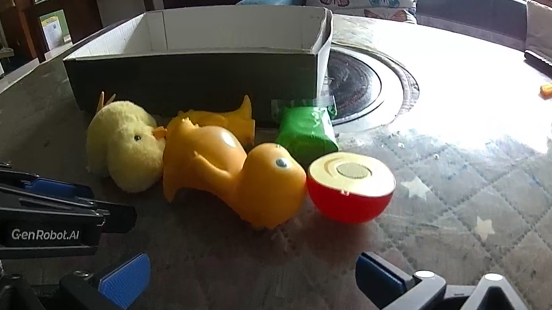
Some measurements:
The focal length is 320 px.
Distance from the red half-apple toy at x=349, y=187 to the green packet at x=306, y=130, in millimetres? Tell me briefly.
About 66 mm apart.

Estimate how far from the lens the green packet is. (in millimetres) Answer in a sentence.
It's about 224 mm away.

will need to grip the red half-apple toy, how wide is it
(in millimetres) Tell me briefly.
50 mm, roughly.

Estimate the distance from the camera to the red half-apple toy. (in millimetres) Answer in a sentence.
I'd say 173 mm.

